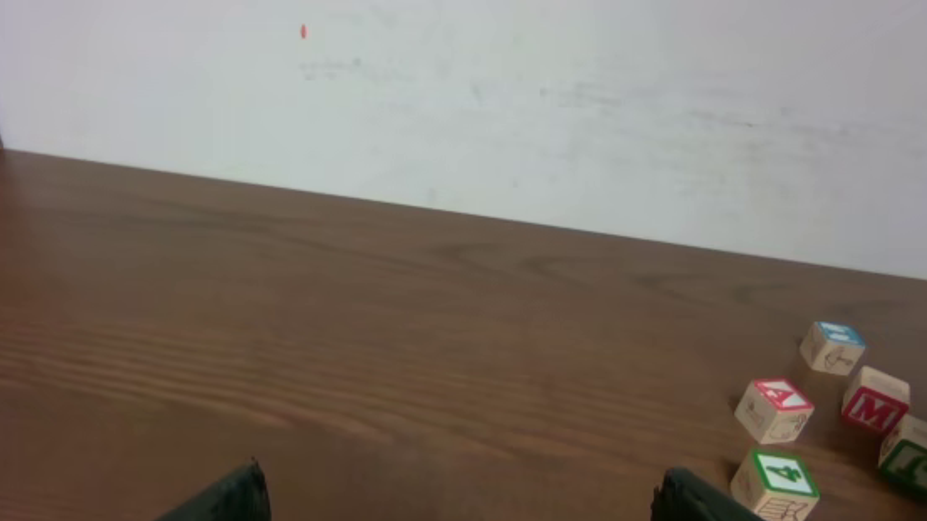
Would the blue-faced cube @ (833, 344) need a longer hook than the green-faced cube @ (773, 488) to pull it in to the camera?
yes
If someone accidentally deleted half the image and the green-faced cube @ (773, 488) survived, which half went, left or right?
left
